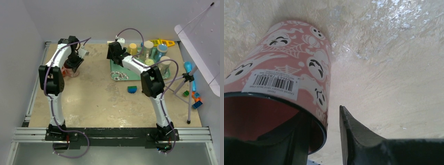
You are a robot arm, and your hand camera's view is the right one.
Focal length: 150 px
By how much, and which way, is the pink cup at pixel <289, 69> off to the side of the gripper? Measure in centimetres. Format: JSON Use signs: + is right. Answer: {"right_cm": -2.3}
